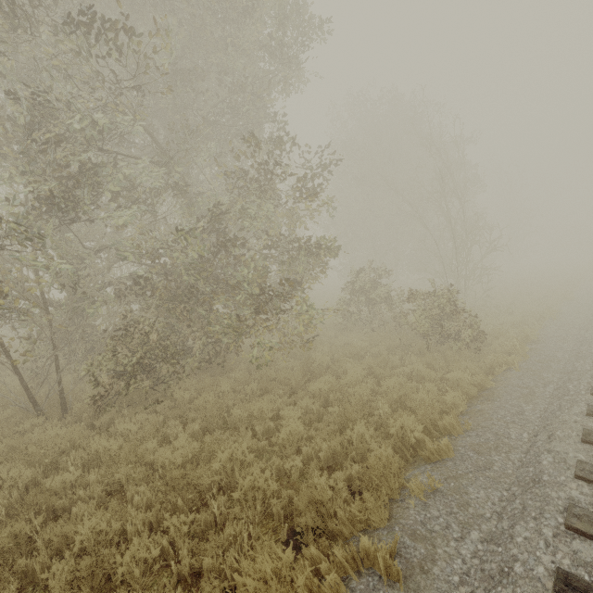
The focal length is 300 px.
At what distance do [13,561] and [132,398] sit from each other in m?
4.01

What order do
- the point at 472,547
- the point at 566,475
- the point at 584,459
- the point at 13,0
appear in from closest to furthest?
1. the point at 472,547
2. the point at 566,475
3. the point at 584,459
4. the point at 13,0

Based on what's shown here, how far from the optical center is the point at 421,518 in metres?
3.60

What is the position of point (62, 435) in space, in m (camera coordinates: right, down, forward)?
(-4.63, 2.76, 5.86)

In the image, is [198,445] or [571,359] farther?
[571,359]

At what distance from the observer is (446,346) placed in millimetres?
9969

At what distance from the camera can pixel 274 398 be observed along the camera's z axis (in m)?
7.39

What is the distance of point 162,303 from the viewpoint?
9266 mm

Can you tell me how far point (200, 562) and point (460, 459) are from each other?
3868 mm

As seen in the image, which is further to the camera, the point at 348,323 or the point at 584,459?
the point at 348,323

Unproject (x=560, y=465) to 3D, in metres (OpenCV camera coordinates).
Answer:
(3.62, 2.32, 4.07)

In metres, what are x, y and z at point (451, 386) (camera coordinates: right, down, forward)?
(4.08, 2.37, 7.79)

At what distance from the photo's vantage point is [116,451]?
5242mm

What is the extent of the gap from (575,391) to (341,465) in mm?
5047

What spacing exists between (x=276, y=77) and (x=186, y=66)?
9.60ft

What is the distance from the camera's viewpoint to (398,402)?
6816 millimetres

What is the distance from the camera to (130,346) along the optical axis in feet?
26.1

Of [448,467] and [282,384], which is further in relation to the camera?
[282,384]

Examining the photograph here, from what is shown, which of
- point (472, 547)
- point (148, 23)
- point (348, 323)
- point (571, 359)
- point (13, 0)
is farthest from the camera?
point (348, 323)

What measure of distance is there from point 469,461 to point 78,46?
9685mm

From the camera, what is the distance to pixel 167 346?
8836mm

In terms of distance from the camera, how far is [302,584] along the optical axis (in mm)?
2719

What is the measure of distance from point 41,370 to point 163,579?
6050 millimetres
